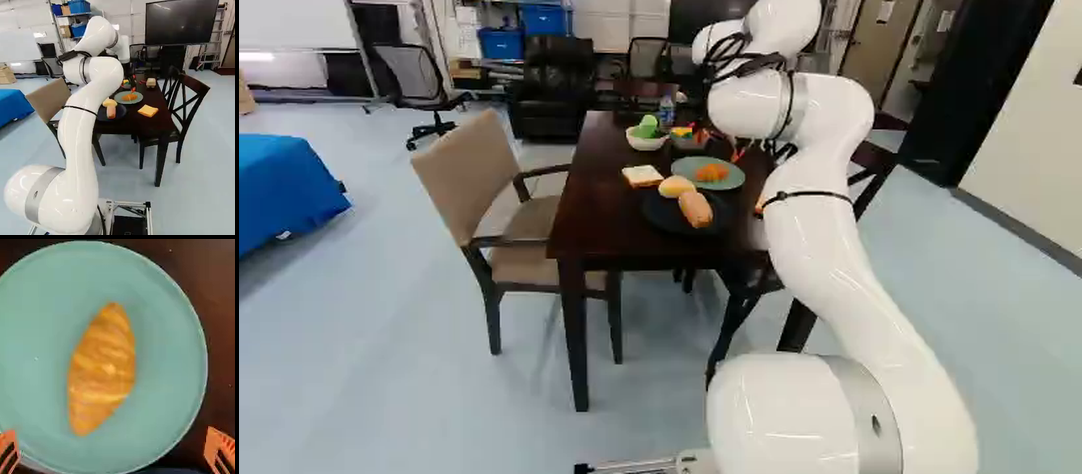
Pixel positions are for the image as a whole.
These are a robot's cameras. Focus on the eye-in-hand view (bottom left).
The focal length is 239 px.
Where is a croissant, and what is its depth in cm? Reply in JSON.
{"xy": [103, 368], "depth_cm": 23.1}
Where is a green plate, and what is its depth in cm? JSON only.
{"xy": [18, 348], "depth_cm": 26.0}
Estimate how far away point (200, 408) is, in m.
0.274
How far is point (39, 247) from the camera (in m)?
0.250
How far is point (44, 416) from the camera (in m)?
0.282
